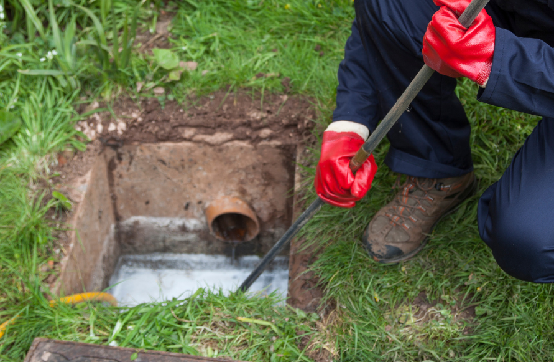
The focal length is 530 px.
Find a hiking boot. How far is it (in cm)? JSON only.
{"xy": [415, 215], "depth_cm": 120.8}
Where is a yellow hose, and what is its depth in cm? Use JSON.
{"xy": [87, 298], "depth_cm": 128.4}
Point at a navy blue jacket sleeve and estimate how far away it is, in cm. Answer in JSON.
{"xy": [356, 85], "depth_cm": 116.6}
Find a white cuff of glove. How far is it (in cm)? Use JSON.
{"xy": [349, 128], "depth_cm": 114.8}
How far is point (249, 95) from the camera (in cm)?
156.2
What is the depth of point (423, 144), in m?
1.126
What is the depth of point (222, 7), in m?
1.708
